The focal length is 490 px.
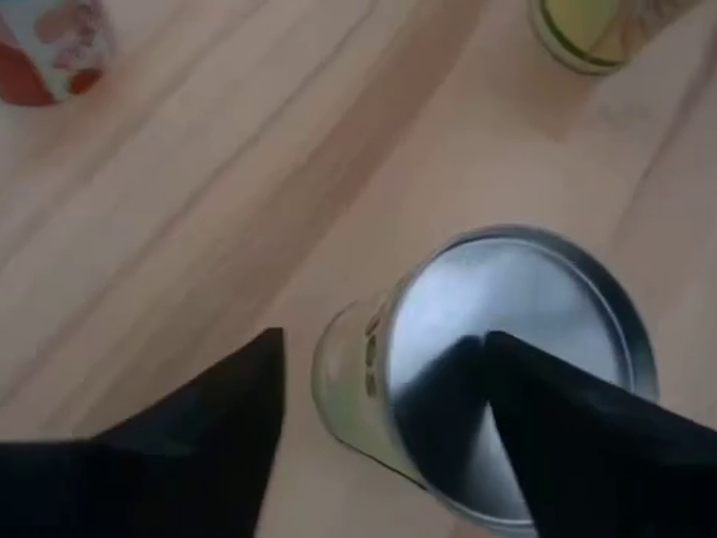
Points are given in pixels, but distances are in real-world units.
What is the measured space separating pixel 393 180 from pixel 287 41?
76 mm

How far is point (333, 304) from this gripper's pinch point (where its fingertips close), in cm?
8.4

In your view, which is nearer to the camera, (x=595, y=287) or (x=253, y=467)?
(x=253, y=467)

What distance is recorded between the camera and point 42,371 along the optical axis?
160mm

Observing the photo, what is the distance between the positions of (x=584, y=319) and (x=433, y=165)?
0.415ft

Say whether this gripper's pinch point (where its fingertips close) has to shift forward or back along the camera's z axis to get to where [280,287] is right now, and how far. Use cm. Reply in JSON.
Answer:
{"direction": "forward", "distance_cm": 7.7}

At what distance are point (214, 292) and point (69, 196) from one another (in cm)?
6.3

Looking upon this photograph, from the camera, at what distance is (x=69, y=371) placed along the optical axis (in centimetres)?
16.2

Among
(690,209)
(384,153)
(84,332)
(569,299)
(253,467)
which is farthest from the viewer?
(690,209)

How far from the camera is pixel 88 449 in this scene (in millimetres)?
36

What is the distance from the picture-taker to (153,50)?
0.633 ft

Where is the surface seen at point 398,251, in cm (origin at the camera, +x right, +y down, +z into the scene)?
(1.6, -0.7, 20.2)

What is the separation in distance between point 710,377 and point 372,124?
0.652 feet

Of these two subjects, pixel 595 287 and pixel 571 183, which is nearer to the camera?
pixel 595 287

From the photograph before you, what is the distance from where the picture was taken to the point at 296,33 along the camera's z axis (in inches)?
8.33

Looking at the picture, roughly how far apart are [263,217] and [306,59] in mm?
75

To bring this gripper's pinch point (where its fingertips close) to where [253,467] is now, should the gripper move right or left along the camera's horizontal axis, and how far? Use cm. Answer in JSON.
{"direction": "left", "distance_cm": 2.6}

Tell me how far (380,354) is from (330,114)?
143 millimetres

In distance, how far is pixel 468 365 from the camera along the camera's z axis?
0.10 m

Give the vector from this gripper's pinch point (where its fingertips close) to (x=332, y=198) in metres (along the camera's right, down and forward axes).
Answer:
(-0.019, -0.049, 0.090)

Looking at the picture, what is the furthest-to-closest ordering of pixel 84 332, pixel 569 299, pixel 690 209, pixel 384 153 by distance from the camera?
pixel 690 209 → pixel 384 153 → pixel 84 332 → pixel 569 299

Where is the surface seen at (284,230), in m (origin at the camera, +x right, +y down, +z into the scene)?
(-0.029, -0.015, 0.192)

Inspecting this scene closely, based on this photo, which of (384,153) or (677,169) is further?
(677,169)

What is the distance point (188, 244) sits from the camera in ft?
0.59

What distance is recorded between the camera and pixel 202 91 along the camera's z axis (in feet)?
0.64

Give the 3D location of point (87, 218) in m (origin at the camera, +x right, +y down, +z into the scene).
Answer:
(-0.099, -0.018, 0.174)

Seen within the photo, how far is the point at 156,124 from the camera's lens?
18.7 centimetres
